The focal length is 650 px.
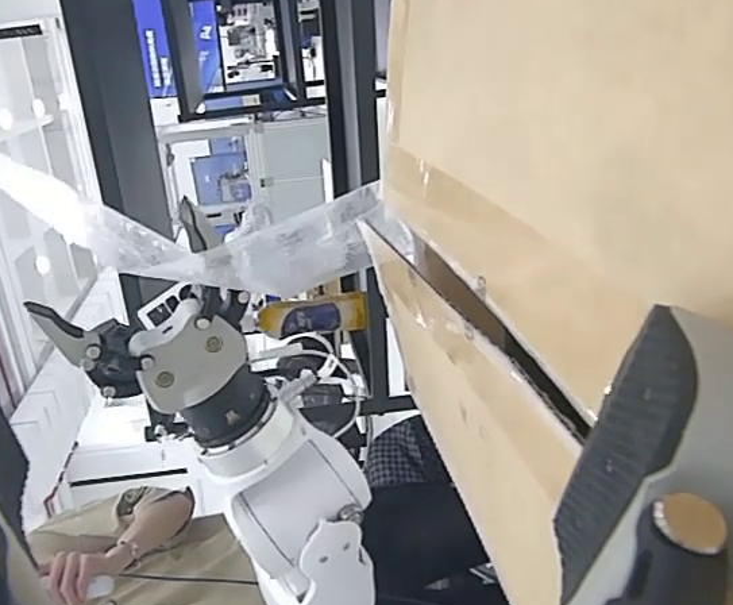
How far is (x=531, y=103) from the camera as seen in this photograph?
0.569 feet

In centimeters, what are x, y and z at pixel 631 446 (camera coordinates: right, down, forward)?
(3.5, 2.1, 8.9)

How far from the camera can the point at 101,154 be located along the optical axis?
75.2 cm

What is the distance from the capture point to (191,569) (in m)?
1.024

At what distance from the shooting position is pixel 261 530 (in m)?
0.456

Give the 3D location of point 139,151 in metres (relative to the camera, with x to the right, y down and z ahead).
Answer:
(-0.323, -0.195, 0.879)

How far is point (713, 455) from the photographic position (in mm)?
81

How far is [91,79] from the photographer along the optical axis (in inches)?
28.69

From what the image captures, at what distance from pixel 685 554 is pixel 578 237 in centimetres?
8.9

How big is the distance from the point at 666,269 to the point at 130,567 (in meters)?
1.132

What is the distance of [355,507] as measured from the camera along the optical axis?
470 mm

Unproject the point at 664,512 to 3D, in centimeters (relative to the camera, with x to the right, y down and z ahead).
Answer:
(3.3, 2.5, 7.5)

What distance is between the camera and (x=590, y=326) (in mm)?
145

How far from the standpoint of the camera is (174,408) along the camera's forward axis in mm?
419
